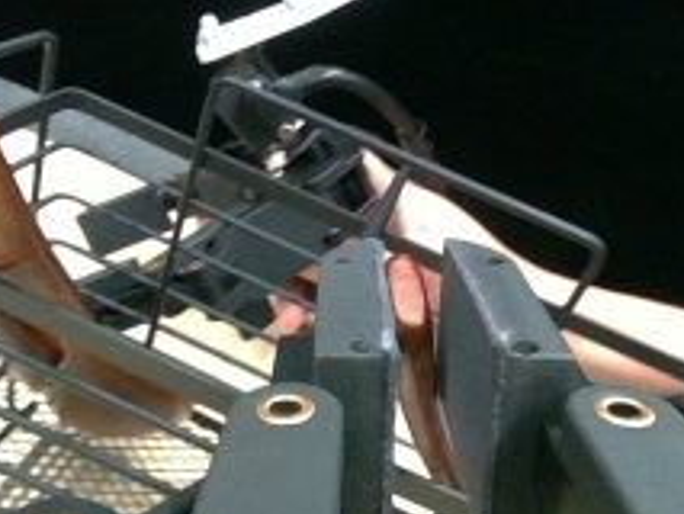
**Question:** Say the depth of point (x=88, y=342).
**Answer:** 129 millimeters

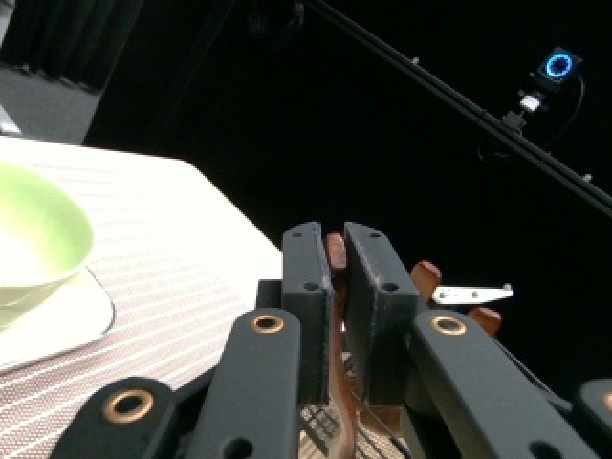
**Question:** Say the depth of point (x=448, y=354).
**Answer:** 62 millimeters

